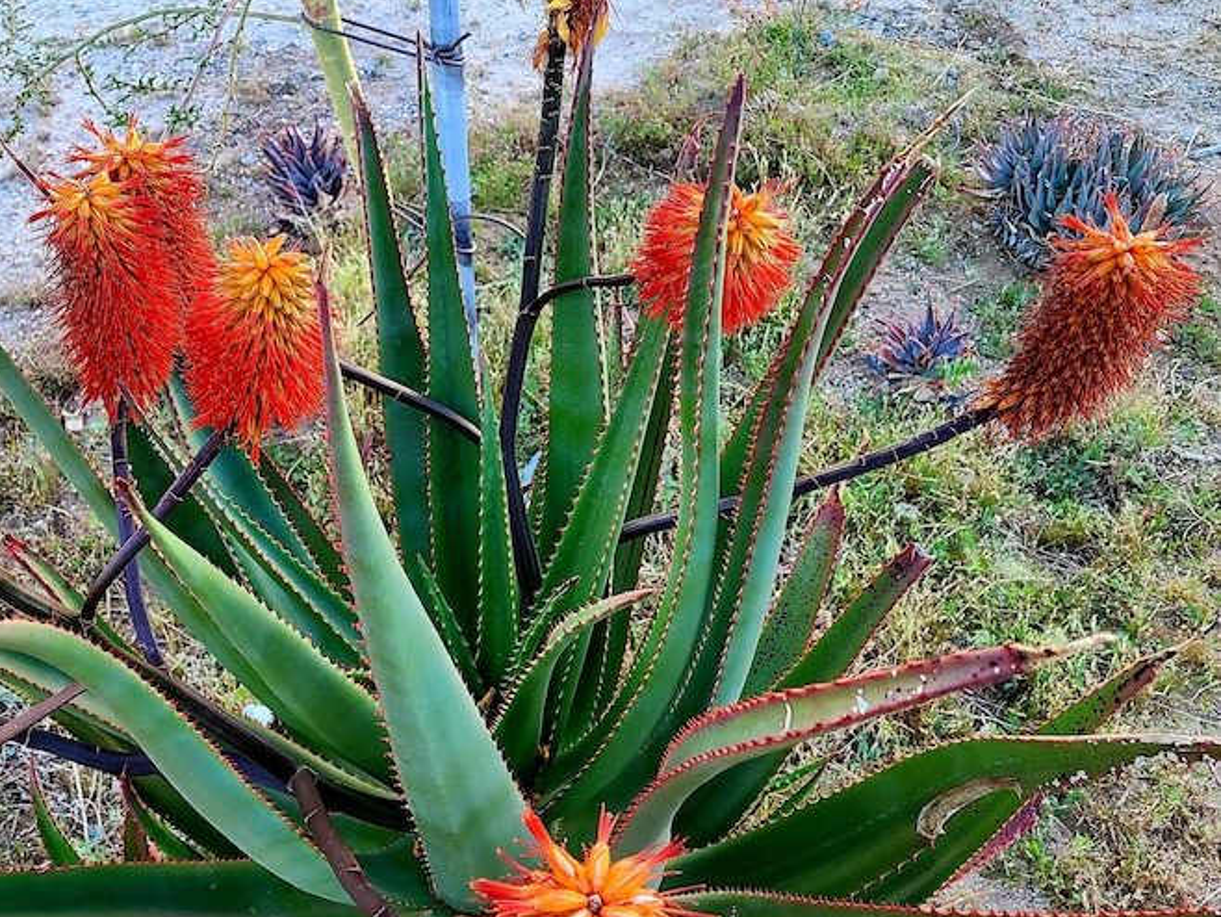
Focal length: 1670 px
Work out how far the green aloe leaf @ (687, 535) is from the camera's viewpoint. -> 119.0 centimetres.
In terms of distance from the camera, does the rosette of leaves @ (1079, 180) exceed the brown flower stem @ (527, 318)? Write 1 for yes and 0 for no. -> 1
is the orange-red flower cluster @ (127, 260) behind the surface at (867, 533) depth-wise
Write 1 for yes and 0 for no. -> 0
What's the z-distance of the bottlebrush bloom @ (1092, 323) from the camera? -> 126.4 centimetres.
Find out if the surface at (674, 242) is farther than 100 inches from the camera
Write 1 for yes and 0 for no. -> 0
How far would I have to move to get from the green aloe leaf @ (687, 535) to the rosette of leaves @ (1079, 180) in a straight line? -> 214.3 centimetres.
